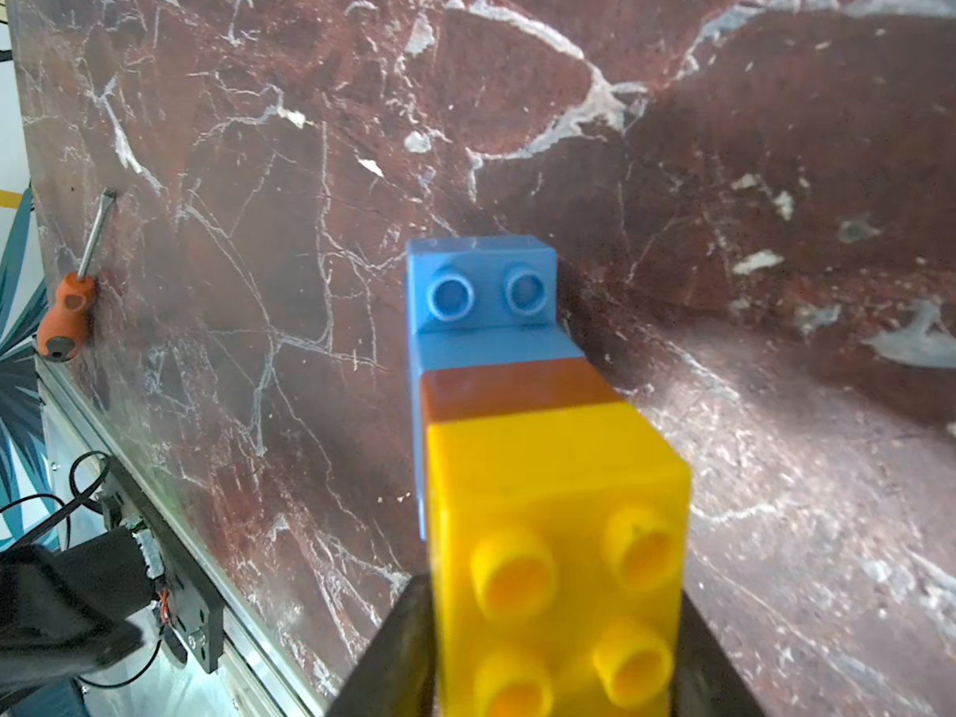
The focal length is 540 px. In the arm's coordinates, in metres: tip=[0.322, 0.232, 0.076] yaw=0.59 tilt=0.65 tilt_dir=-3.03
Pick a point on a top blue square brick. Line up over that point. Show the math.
Top blue square brick: pixel (479, 281)
Where the gripper would land: (676, 453)
Error right in the image: about -0.025 m
Error up in the image: about 0.049 m
Image right, in the arm's axes = (cos(yaw), sin(yaw)) = (cos(0.59), sin(0.59)) = (0.831, 0.556)
Image up, in the arm's axes = (-sin(yaw), cos(yaw)) = (-0.556, 0.831)
Move = error right * image right + error up * image up = -0.025 * (0.831, 0.556) + 0.049 * (-0.556, 0.831) = (-0.048, 0.027) m
New position = tip + move = (0.322, 0.232) + (-0.048, 0.027) = (0.274, 0.259) m
Length of the move = sqrt((-0.048)^2 + 0.027^2) = 0.055 m
Lined up already (within 0.02 m)? 0.055 >= 0.02, so no
